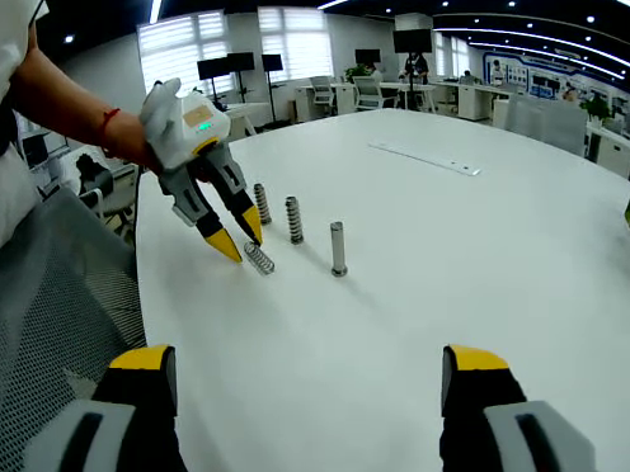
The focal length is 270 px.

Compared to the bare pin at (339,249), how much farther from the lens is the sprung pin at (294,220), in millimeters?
57 millimetres
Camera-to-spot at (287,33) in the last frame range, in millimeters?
4158 millimetres
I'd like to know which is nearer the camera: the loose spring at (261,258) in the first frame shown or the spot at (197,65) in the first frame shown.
the loose spring at (261,258) in the first frame shown
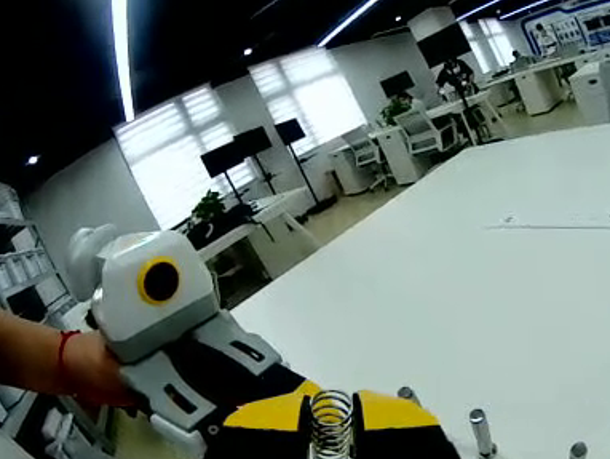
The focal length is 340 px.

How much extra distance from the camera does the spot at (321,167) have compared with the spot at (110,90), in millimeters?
1845 millimetres
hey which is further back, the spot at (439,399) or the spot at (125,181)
the spot at (125,181)
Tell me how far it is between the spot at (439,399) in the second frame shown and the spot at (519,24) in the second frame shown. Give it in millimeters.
8146 millimetres
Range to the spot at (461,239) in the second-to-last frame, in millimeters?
304 millimetres
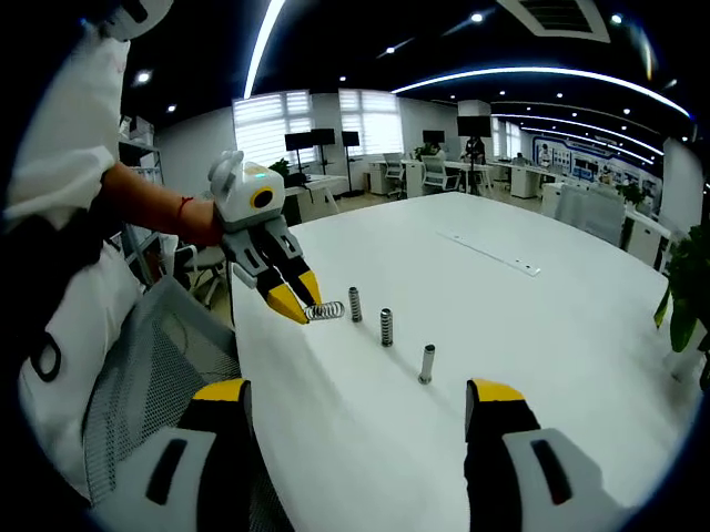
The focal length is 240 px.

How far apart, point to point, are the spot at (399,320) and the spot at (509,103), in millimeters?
7192 millimetres
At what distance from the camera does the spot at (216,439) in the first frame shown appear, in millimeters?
141 millimetres
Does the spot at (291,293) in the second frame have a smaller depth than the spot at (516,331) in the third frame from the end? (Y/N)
N
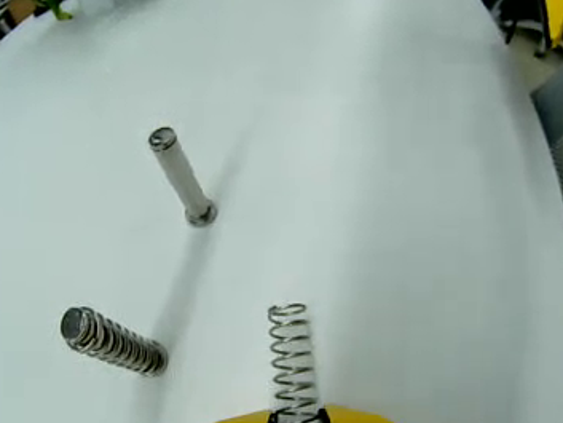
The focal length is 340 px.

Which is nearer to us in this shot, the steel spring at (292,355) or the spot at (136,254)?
the steel spring at (292,355)
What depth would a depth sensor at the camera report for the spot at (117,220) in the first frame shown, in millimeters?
1974 millimetres
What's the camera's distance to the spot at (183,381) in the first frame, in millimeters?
183 millimetres
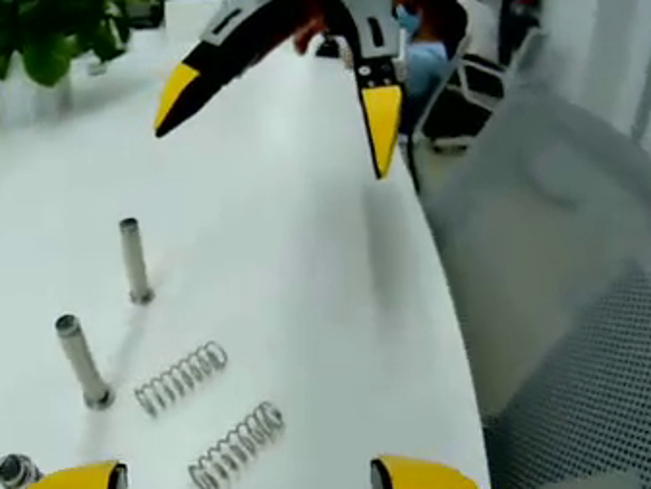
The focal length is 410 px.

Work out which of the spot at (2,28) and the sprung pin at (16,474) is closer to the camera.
the sprung pin at (16,474)
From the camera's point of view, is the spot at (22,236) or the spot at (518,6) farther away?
the spot at (518,6)
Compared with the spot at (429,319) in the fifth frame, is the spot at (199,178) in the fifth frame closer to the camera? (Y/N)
N
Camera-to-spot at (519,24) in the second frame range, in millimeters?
5234 millimetres
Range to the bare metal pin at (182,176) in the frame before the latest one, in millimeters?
150 millimetres
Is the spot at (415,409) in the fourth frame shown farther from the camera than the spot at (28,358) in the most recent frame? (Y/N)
N
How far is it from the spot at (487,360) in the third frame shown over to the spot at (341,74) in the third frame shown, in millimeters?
5281 millimetres
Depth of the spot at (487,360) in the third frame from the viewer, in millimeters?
267 millimetres
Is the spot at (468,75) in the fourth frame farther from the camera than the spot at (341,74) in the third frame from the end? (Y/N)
N
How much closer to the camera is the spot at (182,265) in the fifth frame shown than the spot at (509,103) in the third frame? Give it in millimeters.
3755 millimetres
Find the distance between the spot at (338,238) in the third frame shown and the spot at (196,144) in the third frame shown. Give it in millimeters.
4487 millimetres
